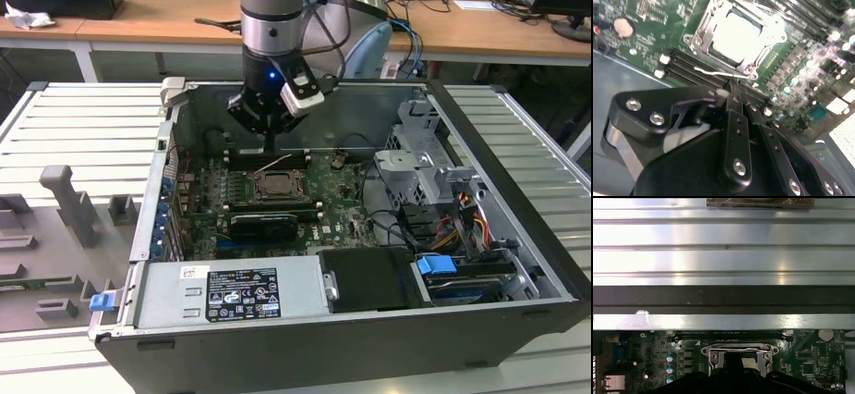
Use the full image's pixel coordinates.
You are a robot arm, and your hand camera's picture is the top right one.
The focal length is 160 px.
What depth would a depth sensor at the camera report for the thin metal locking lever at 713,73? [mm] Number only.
207

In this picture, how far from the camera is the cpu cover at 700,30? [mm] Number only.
177

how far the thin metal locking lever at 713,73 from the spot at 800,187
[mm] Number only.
162

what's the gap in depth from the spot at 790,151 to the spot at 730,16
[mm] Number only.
67

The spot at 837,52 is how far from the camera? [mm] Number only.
191

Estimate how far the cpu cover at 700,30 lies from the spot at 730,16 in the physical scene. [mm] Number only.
36

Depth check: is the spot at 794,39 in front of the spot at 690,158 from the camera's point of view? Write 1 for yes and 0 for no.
0

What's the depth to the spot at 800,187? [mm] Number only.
66

